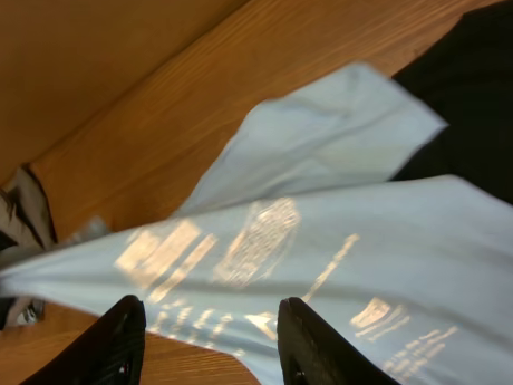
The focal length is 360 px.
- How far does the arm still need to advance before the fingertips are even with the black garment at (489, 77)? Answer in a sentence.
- The gripper's remaining advance to be level with the black garment at (489, 77) is 0.31 m.
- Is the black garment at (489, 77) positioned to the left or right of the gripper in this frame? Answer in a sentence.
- From the hand's current position, the black garment at (489, 77) is to the right.
